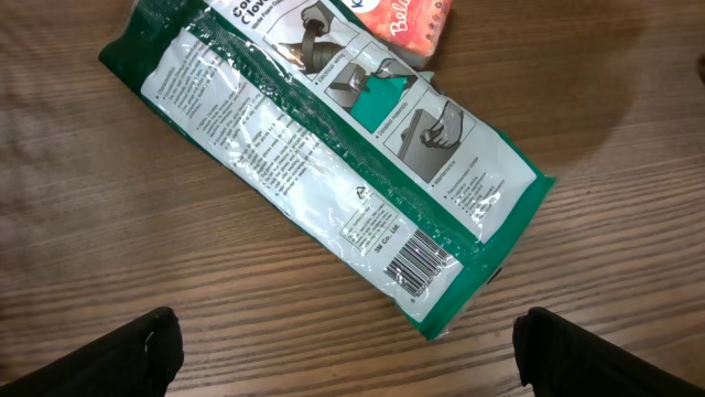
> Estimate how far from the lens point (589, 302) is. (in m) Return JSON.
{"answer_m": 0.284}
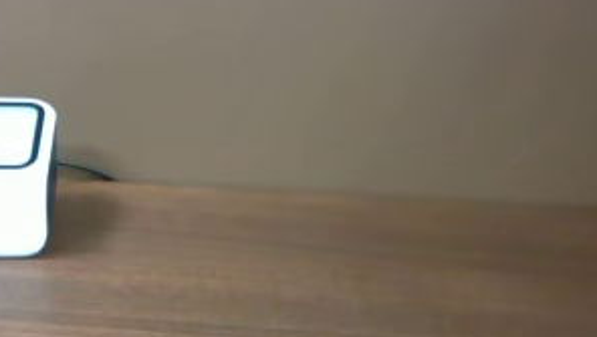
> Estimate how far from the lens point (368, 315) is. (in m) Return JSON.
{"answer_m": 0.449}
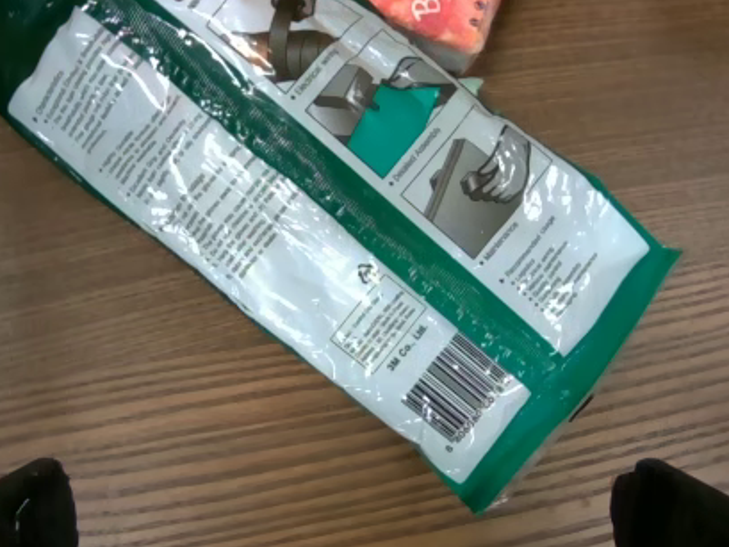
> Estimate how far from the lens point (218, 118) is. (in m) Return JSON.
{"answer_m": 0.215}
